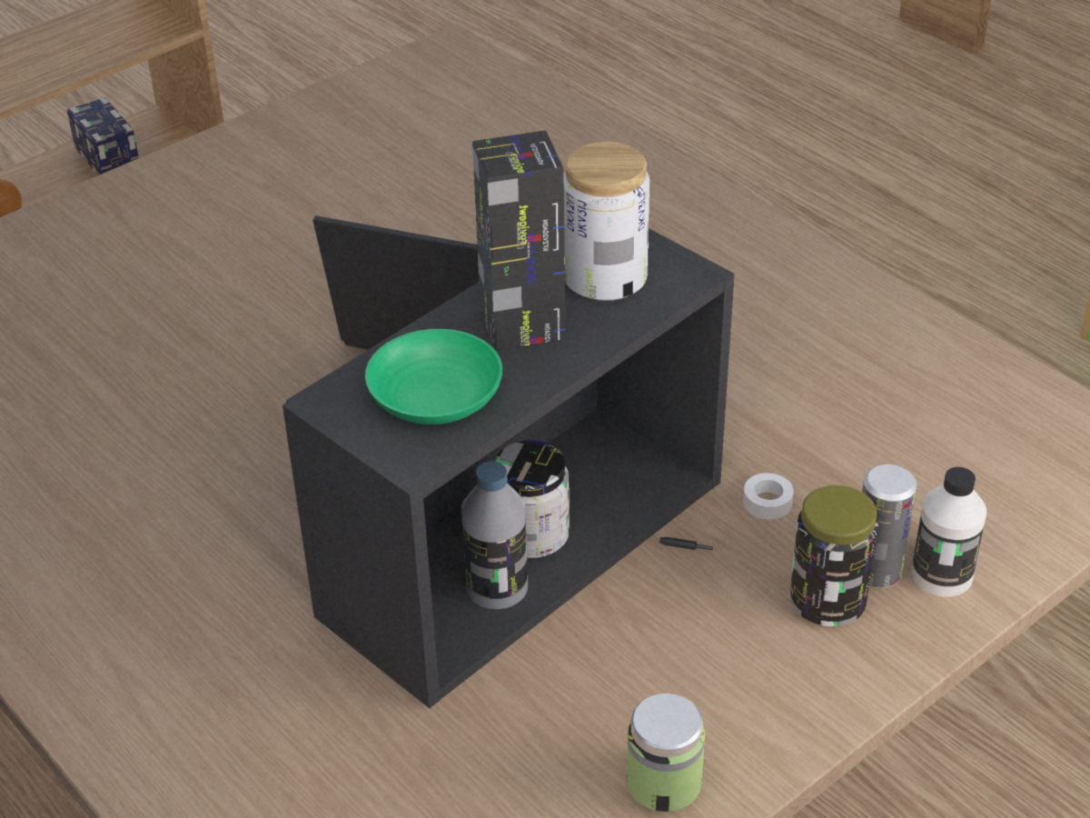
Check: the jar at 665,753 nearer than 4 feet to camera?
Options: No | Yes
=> No
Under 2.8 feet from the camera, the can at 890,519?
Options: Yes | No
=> No
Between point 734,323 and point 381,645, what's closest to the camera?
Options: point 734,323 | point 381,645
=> point 381,645
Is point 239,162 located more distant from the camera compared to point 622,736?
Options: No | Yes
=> Yes
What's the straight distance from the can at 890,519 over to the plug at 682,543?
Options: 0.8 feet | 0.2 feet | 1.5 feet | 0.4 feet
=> 0.8 feet
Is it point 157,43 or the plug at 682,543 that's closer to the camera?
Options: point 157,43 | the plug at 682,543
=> the plug at 682,543
